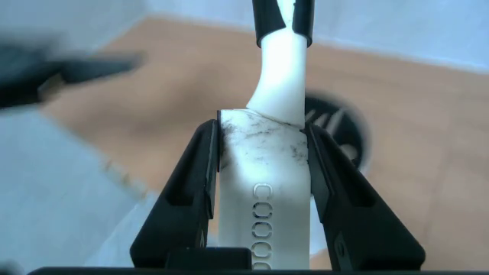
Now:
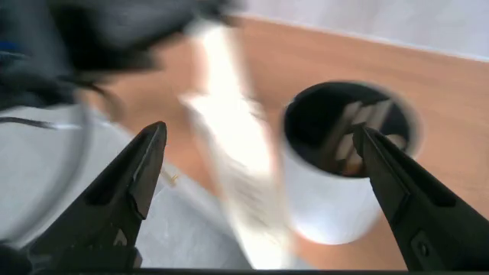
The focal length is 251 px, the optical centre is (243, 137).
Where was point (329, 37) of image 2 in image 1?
hidden
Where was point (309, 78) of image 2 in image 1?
hidden
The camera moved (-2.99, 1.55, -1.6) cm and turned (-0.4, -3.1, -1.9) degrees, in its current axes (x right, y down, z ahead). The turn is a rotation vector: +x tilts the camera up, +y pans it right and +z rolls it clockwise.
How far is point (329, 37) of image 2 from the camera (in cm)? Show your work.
Match in image 1: hidden, so can't triangulate
Estimated depth ≈ 76.6 cm
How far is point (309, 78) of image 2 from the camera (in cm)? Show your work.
Match in image 1: hidden, so can't triangulate
Estimated depth ≈ 67.3 cm
